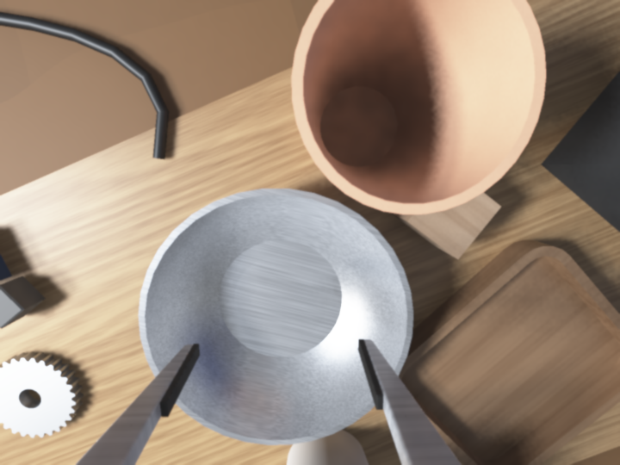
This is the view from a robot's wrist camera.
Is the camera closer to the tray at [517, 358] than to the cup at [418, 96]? no
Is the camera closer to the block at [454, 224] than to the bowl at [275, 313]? yes
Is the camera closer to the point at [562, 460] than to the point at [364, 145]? no
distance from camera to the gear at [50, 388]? 0.207 metres
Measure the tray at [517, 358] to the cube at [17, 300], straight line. 0.287 metres
